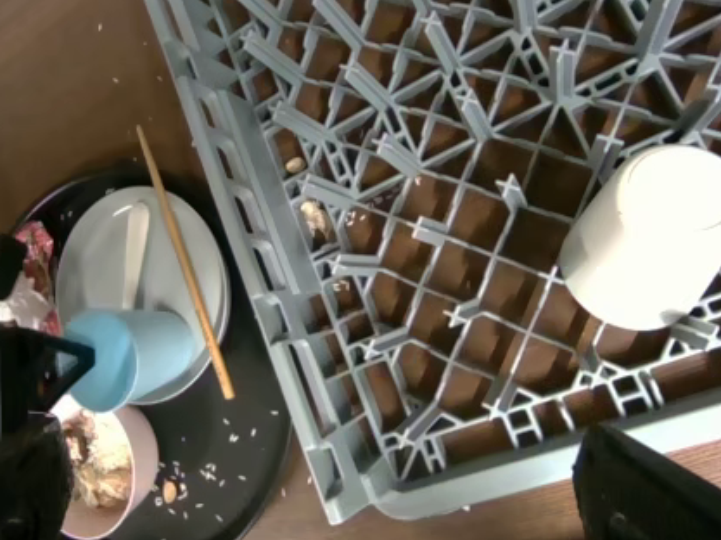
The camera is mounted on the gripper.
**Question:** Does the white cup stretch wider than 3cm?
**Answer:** Yep.

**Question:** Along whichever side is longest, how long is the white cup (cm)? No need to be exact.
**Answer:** Approx. 10cm.

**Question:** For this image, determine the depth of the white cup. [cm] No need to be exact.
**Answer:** Approx. 25cm.

